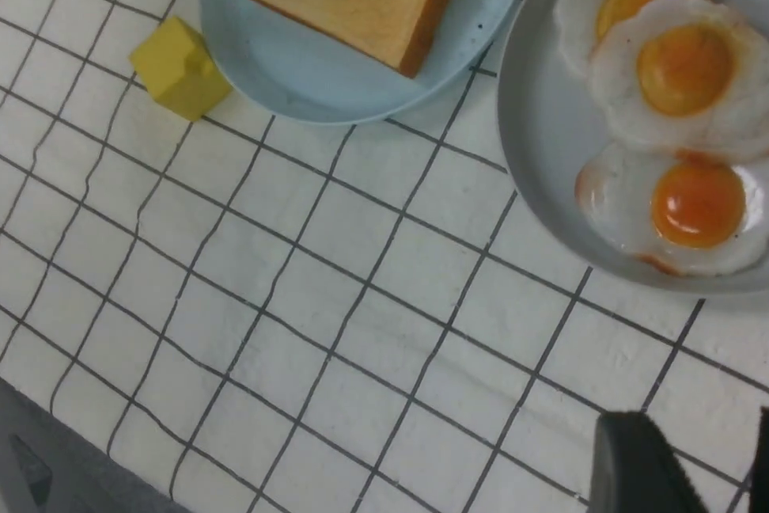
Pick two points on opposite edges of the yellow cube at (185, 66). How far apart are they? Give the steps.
True size ≈ 3.8 cm
Edges: (150, 96), (205, 50)
Apparent size = √((205 − 150)² + (96 − 50)²) = 72 px
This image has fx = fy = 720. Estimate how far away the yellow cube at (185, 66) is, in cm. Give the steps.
Distance from the camera = focal length × true size ÷ apparent size = 720 × 3.8 ÷ 72 = 38.0 cm
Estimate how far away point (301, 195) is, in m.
0.38
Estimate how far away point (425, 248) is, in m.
0.35
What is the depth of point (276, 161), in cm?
38.7
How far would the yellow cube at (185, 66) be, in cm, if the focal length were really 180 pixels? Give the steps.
Distance from the camera = focal length × true size ÷ apparent size = 180 × 3.8 ÷ 72 = 9.5 cm
